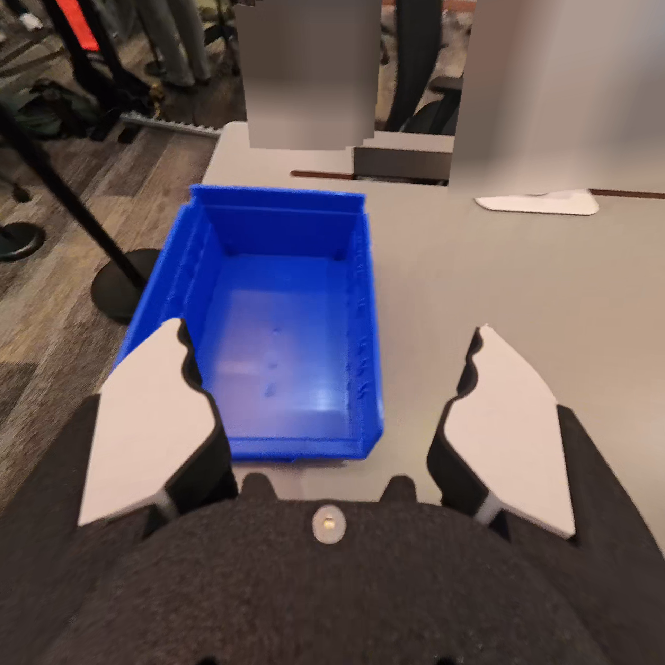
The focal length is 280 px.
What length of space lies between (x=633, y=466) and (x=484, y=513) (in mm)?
398

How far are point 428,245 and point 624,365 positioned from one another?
0.999 ft

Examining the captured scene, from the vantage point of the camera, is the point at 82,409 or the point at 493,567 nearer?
the point at 493,567

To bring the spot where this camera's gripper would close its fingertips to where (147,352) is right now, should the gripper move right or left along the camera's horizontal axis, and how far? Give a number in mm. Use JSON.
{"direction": "left", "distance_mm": 61}

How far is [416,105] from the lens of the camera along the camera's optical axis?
1122 millimetres

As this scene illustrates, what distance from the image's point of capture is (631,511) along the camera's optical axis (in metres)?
0.056

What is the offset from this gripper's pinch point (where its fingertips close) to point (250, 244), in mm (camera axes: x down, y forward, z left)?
(-119, 262, 119)

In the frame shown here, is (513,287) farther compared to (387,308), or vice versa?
(513,287)

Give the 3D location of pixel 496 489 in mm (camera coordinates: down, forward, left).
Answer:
(33, 59, -35)

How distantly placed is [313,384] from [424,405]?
13.2 cm

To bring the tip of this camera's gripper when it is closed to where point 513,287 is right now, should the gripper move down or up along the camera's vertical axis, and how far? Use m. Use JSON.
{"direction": "up", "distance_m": 0.058}

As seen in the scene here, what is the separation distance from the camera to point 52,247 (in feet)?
4.482

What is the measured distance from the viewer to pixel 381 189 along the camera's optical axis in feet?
1.685

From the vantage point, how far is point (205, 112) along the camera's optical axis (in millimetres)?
2028

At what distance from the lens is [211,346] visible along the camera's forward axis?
34.7cm

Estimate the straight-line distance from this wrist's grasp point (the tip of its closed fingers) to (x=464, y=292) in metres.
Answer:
0.332

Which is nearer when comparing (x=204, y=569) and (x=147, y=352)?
(x=204, y=569)

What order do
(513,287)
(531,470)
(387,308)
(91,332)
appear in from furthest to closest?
(91,332)
(513,287)
(387,308)
(531,470)

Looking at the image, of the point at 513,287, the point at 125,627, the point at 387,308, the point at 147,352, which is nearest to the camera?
the point at 125,627

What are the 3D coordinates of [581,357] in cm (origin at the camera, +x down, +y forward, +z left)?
(3.3, 36.6, -32.7)

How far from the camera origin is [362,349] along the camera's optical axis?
0.284 meters

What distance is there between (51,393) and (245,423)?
1.209 meters

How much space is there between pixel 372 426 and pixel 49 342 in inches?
58.62

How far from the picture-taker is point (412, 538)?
0.048m

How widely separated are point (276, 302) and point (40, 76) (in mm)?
3439

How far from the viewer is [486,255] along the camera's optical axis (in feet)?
1.465

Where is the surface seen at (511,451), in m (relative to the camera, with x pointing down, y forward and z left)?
(0.028, 0.067, -0.043)
